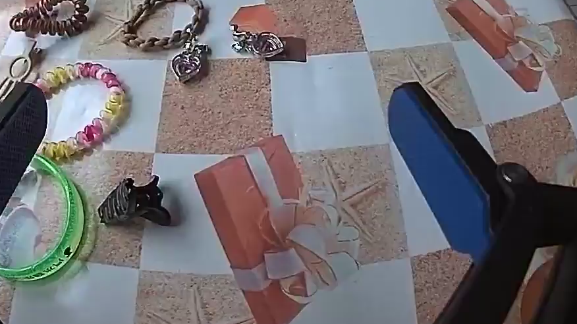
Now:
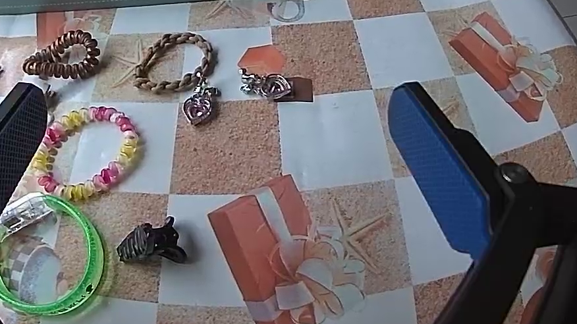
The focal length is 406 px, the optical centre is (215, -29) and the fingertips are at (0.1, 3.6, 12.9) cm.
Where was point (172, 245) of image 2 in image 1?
[156, 205]
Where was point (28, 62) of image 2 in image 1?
[15, 18]
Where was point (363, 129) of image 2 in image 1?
[357, 90]
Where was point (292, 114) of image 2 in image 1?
[284, 73]
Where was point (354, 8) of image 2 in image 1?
out of view
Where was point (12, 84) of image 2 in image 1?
out of view
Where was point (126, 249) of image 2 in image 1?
[107, 209]
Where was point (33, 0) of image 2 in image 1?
out of view
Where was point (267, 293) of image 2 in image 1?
[255, 260]
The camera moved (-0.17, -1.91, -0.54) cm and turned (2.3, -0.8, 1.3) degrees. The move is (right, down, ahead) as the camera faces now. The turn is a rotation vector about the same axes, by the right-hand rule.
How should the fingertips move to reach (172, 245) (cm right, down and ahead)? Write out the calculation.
In image 1: (156, 205)
Lens distortion: too large to triangulate
Depth: about 16.7 cm
Right of the camera: about -2.1 cm
Down from the camera: about 13.5 cm
From the fingertips = (right, down, depth) - fingertips = (-2.1, 13.5, 16.7) - (0.1, 3.6, 12.9) = (-2.2, 9.9, 3.8) cm
Between the fingers? no
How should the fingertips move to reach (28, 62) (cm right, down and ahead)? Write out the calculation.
In image 1: (15, 18)
Lens distortion: too large to triangulate
Depth: about 28.2 cm
Right of the camera: about -14.3 cm
Down from the camera: about 6.9 cm
From the fingertips = (right, down, depth) - fingertips = (-14.3, 6.9, 28.2) - (0.1, 3.6, 12.9) = (-14.4, 3.3, 15.3) cm
Between the fingers? no
